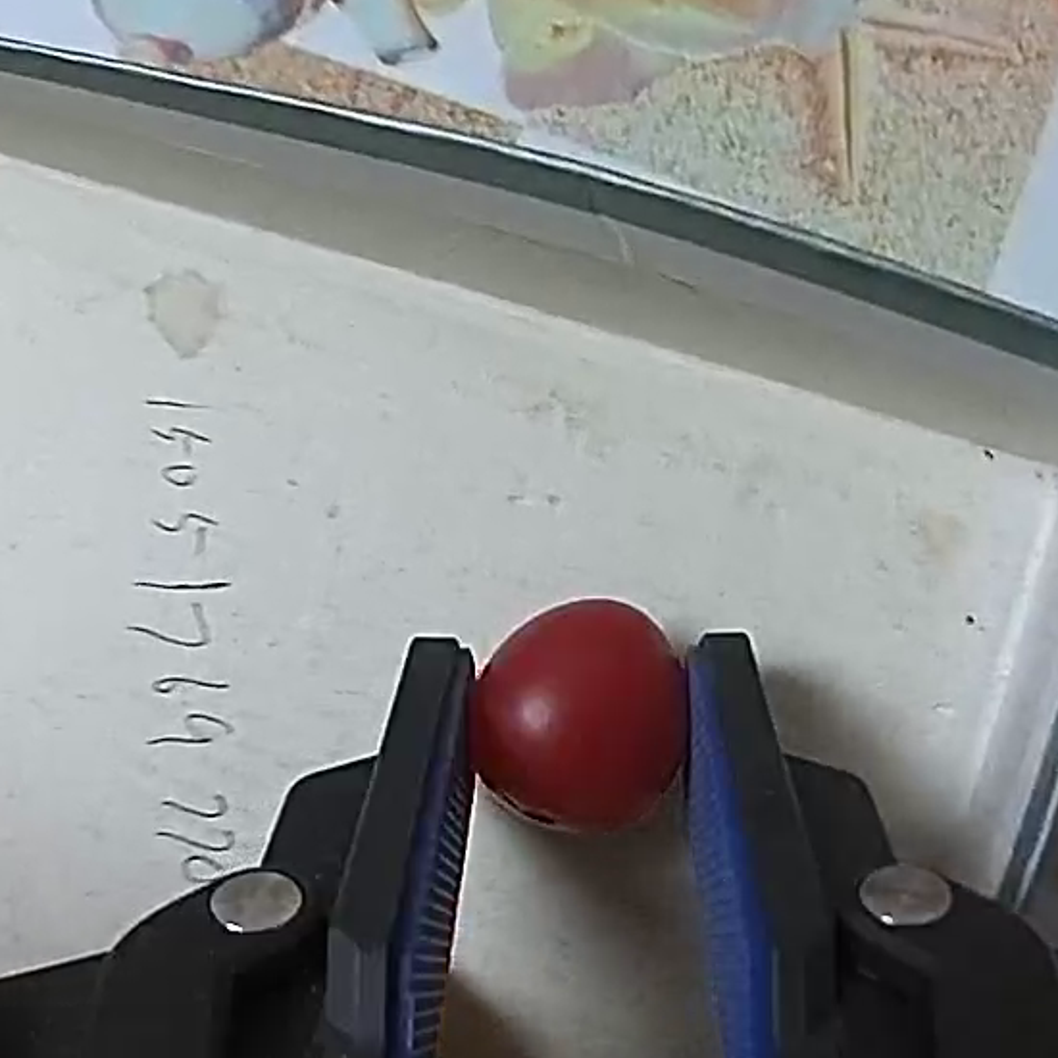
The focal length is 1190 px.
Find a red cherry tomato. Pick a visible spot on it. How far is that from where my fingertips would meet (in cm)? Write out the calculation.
Where the fingertips would meet: at (581, 704), depth ~ 12.9 cm
Red cherry tomato: at (578, 735), depth ~ 11.2 cm
Forward = object depth - fingertip depth = 11.2 - 12.9 = -1.7 cm
Right of the fingertips ~ 0.0 cm
Down from the fingertips ~ -0.2 cm
Distance = sqrt(forward**2 + right**2 + down**2) = sqrt((-1.7)**2 + 0.0**2 + (-0.2)**2) = 1.7 cm
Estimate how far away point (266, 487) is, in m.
0.148
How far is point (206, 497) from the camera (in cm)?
14.9
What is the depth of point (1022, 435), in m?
0.128
